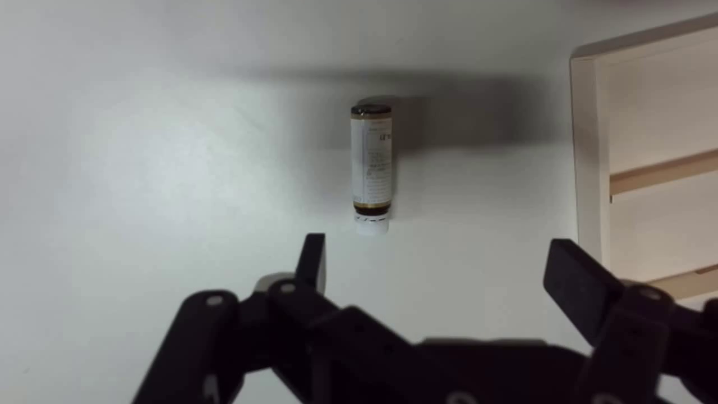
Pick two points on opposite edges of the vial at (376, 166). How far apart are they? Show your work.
Physical size ≈ 2.5 cm
Edge pixels: (352, 167), (393, 166)
Size in the image = √((393 − 352)² + (167 − 166)²) = 41 px
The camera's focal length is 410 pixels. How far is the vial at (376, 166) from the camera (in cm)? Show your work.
Depth = focal length × physical size / size in the image = 410 × 2.5 / 41 = 25.0 cm
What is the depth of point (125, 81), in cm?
23.1
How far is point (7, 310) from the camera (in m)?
0.27
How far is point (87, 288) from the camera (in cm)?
26.6
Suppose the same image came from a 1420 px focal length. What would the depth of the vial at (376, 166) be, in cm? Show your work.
Depth = focal length × physical size / size in the image = 1420 × 2.5 / 41 = 86.6 cm
